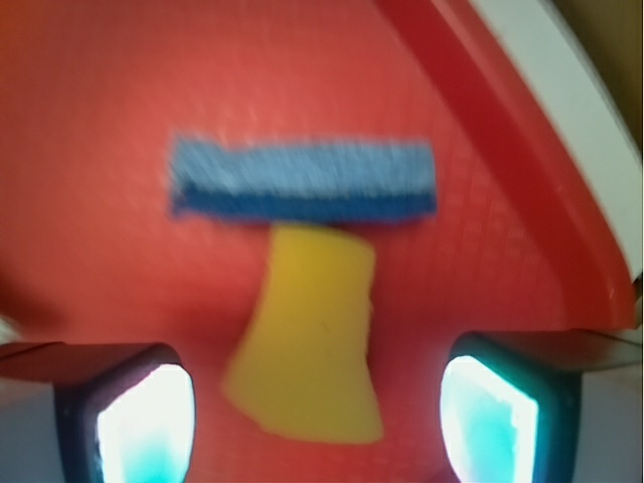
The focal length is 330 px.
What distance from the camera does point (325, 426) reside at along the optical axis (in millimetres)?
81

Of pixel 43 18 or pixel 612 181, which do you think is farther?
pixel 612 181

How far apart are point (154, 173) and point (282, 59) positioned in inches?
2.07

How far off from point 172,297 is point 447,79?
0.357 ft

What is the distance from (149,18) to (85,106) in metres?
0.033

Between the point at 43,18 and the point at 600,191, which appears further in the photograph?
the point at 600,191

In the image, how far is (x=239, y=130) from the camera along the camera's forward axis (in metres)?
0.101

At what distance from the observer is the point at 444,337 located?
111 mm

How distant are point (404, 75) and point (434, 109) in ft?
0.047

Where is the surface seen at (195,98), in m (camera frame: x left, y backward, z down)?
(0.034, -0.099, -0.045)

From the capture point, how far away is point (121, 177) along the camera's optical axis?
10.0cm

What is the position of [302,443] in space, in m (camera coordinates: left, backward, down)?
(0.001, -0.111, 0.068)

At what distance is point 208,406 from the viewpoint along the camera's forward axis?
107 millimetres

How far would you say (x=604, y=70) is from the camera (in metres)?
0.110

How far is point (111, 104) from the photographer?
0.098 m

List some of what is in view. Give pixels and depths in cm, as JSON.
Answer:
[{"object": "green sponge", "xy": [307, 338], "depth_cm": 8.1}, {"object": "blue sponge", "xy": [302, 180], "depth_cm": 7.7}]

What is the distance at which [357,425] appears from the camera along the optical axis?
0.082m
